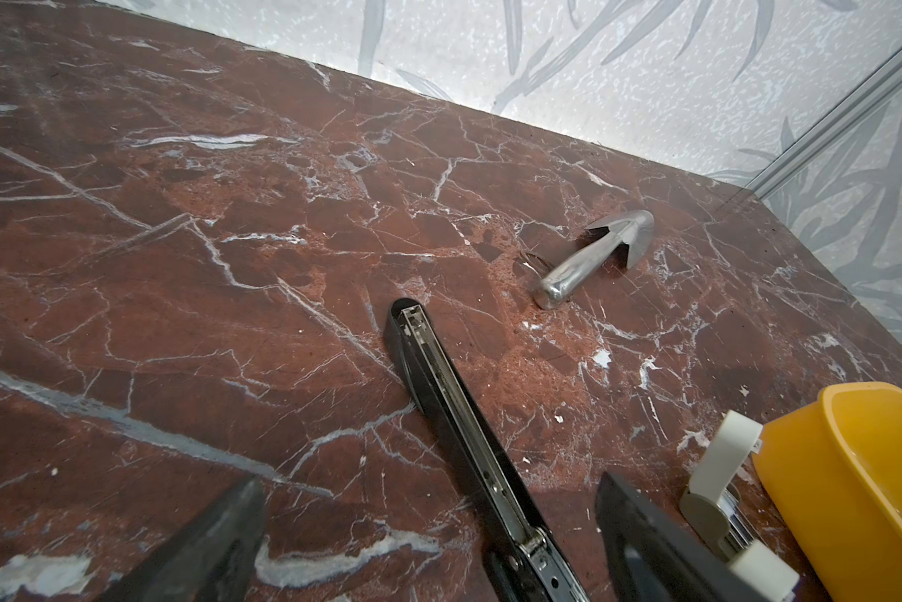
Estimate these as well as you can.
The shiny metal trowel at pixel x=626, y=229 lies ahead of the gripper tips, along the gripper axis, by 0.292 meters.
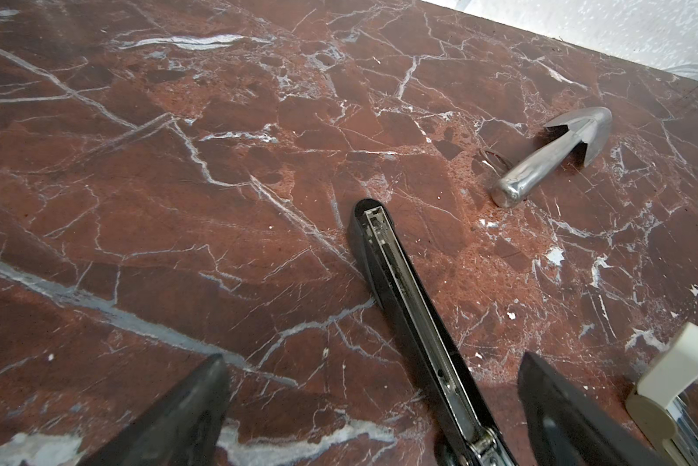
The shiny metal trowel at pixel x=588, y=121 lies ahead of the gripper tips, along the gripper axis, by 0.272 meters.
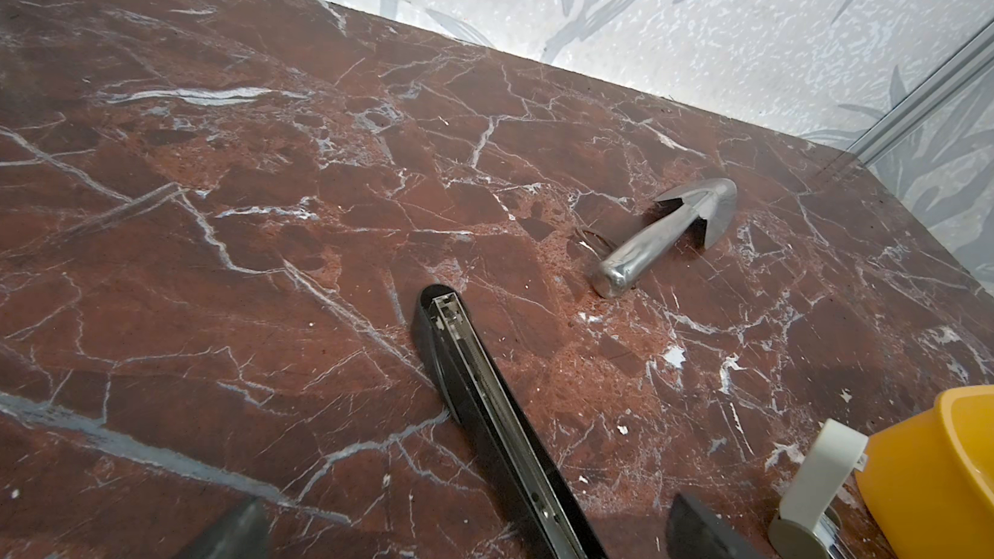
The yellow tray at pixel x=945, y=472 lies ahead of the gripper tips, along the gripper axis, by 0.088 meters.
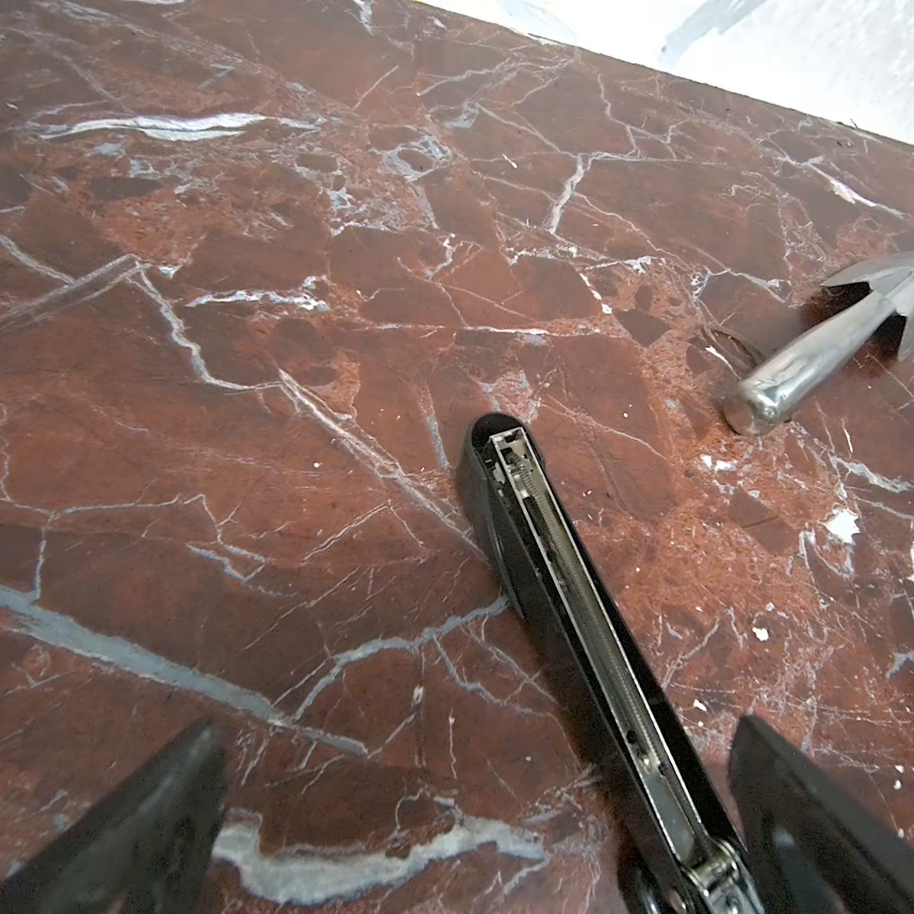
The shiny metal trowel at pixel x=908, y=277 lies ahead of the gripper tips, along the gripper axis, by 0.253 meters.
